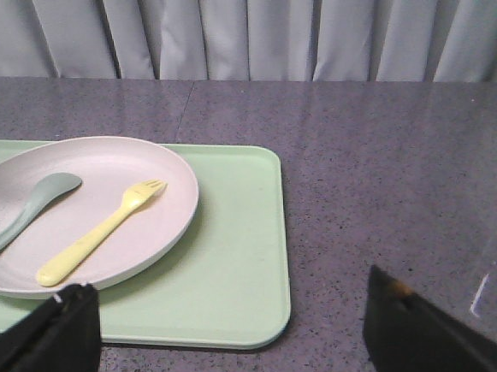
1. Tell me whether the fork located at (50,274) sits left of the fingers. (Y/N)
Y
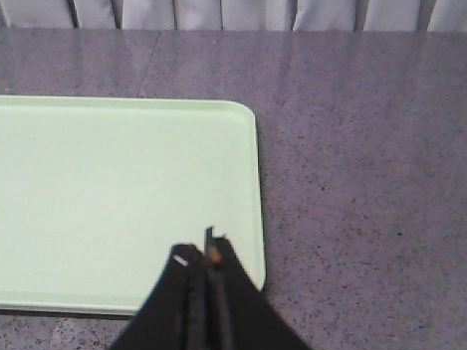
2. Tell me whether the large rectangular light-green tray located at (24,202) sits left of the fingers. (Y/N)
Y
